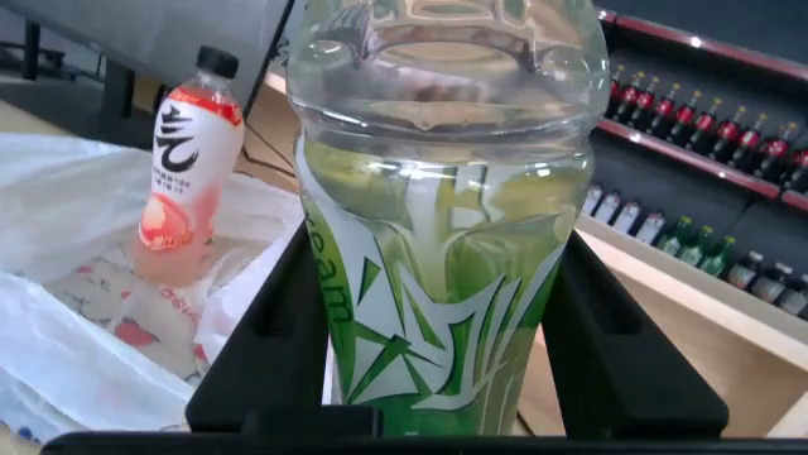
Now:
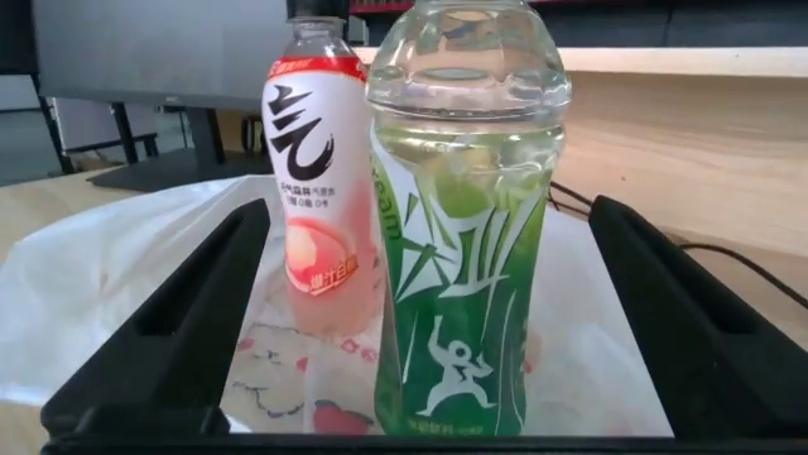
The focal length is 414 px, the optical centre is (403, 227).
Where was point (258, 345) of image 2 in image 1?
[95, 273]
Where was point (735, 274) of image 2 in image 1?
hidden
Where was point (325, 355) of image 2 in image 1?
[145, 293]
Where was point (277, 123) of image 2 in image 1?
[163, 128]
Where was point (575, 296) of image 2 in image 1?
hidden
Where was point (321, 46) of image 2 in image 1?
[211, 93]
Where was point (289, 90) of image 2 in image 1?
[178, 111]
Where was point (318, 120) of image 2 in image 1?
[191, 138]
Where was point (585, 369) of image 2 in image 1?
hidden
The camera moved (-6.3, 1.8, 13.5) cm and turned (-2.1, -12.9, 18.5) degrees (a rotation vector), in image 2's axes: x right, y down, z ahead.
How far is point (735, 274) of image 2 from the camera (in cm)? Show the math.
Match in image 1: hidden, so can't triangulate
Depth ≈ 35.4 cm
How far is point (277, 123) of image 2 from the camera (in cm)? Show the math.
Match in image 1: (163, 128)
Lens distortion: small
With the camera's turn undone = (163, 128) rotated by (2.1, 12.9, -18.5) degrees = (254, 183)
Disparity in y = 183 - 123 = 60 px
Pixels from centre = 183 - 227 = -44 px
Depth = (focal length × move down - pixels from centre × move ahead) / disparity = (414 × 1.8 - (-44) × 13.5) / 60 = (745.2 - (-594)) / 60 = 1339.2 / 60 = 22.3 cm
